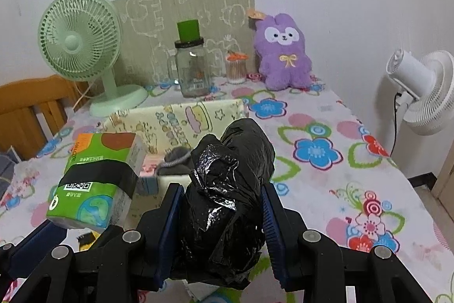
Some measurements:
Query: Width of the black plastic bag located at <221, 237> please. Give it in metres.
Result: 0.033 metres
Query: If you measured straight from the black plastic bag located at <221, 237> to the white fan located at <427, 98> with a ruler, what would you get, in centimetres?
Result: 76.6 centimetres
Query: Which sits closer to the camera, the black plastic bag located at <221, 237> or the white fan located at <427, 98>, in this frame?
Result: the black plastic bag
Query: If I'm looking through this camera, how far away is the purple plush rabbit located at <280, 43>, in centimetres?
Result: 56.5 centimetres
